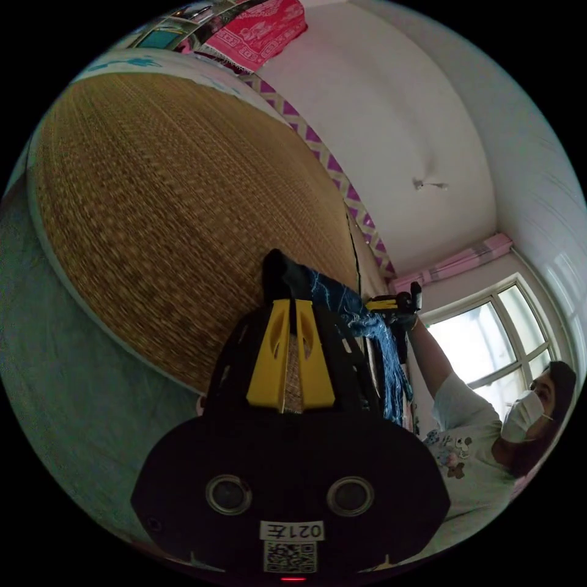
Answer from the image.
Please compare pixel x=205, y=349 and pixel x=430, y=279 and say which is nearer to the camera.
pixel x=205, y=349
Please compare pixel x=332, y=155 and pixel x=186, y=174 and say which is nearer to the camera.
pixel x=186, y=174
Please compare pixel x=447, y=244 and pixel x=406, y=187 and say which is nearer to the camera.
pixel x=406, y=187
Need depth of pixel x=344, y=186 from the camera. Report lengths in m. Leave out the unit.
2.26
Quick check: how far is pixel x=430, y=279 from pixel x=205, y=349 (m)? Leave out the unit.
3.64
